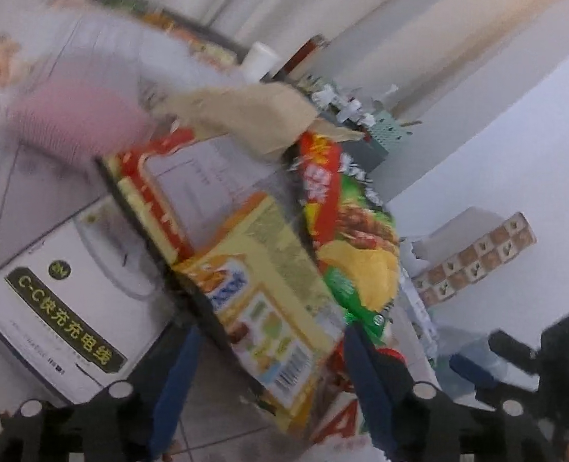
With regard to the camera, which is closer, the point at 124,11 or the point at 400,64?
the point at 124,11

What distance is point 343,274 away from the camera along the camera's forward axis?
216mm

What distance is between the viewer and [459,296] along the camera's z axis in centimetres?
156.4

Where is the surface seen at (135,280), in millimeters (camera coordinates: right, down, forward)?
(-69, 22, 135)

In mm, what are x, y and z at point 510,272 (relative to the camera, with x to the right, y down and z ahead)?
(1210, 196, 1378)

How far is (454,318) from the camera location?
5.114 ft

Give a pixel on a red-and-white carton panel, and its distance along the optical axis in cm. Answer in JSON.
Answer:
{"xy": [175, 178], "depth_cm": 16.6}

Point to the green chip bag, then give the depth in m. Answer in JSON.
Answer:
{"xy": [350, 235], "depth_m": 0.228}

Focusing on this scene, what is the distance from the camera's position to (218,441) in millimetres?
150

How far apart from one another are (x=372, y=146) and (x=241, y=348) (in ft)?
4.111

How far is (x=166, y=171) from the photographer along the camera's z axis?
164 mm

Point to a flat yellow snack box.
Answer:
[267,312]

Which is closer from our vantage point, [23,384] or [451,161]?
[23,384]

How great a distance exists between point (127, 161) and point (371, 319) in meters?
0.207

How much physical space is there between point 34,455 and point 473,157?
63.71 inches

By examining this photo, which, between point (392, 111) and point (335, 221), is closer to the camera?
point (335, 221)

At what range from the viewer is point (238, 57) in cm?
74.0

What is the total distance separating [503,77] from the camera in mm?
1080

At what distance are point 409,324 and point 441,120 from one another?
1266mm

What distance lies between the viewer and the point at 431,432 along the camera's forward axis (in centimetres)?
5.8
